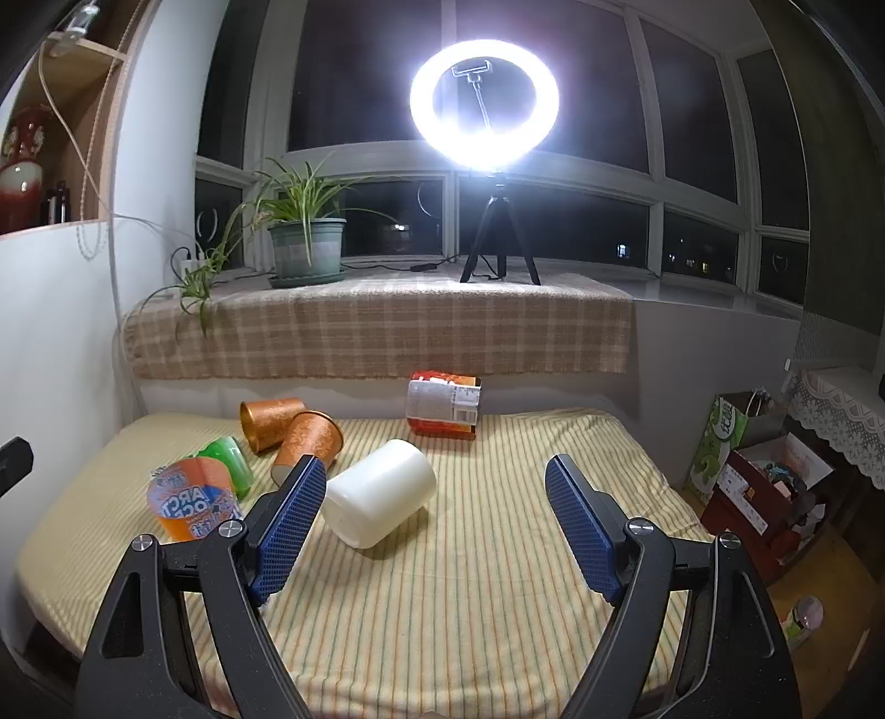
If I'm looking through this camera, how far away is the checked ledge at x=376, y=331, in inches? 18.7 inches
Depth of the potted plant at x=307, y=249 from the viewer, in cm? 44.5 centimeters
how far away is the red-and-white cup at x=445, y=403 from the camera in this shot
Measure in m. 0.427 meters
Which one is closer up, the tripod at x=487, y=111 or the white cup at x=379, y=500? the white cup
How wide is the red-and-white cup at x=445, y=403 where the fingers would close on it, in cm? 9.2 centimeters
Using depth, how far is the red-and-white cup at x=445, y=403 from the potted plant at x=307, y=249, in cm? 29.3 centimeters
